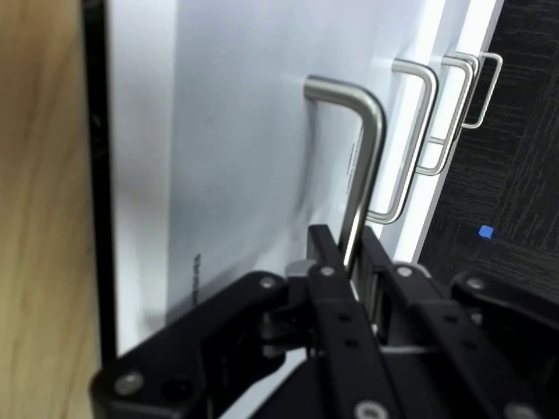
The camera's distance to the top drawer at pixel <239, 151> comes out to 12.0 centimeters.
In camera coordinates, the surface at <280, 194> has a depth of 15.6 centimeters.
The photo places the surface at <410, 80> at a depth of 29.3 centimeters.
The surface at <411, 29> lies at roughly 28.3 centimeters from the camera.
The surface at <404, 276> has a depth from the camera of 12.7 centimeters.
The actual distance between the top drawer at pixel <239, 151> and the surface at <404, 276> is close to 6.1 centimeters.
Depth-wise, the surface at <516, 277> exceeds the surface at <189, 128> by 77.6 centimeters.
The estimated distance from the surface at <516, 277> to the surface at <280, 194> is 87.1 centimeters.
